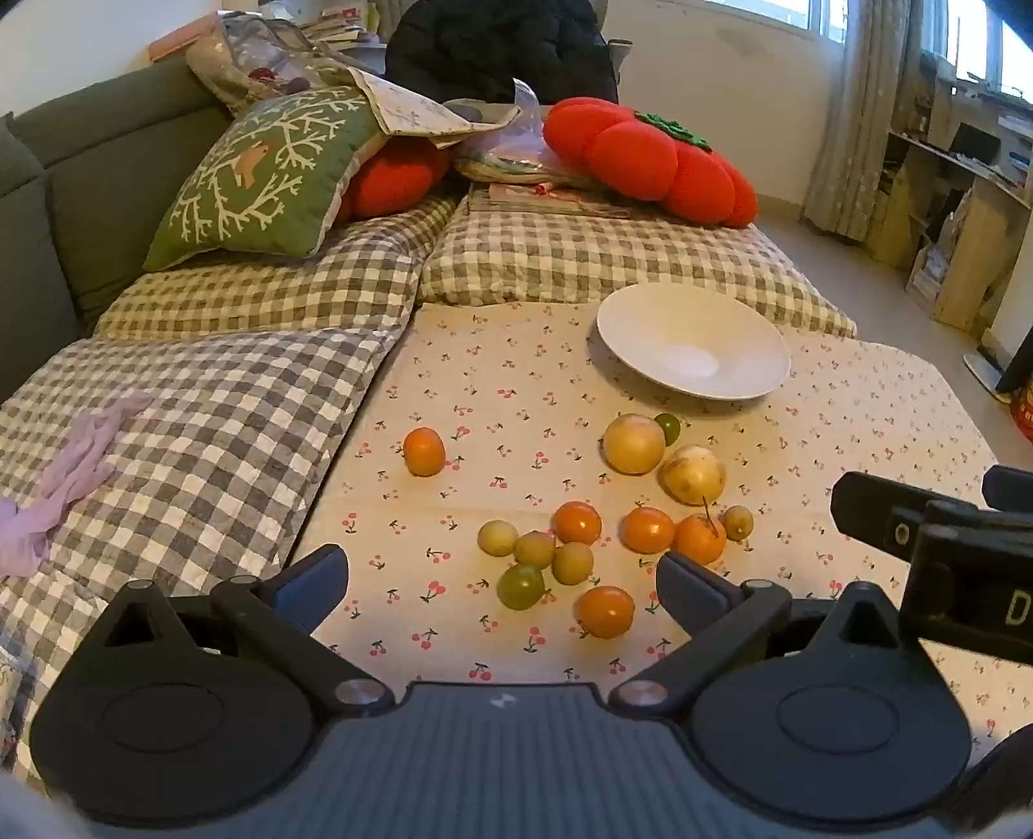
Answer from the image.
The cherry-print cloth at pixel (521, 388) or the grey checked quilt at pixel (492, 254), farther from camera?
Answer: the grey checked quilt
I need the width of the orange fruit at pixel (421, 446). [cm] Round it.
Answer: 3 cm
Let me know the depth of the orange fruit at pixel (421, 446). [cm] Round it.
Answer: 38 cm
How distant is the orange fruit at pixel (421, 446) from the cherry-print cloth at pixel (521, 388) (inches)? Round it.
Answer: 5 in
